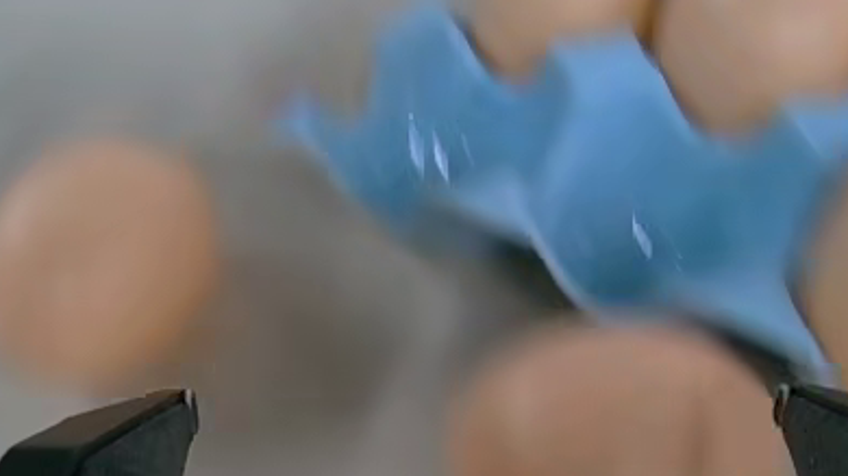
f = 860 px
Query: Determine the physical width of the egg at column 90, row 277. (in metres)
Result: 0.040 m.
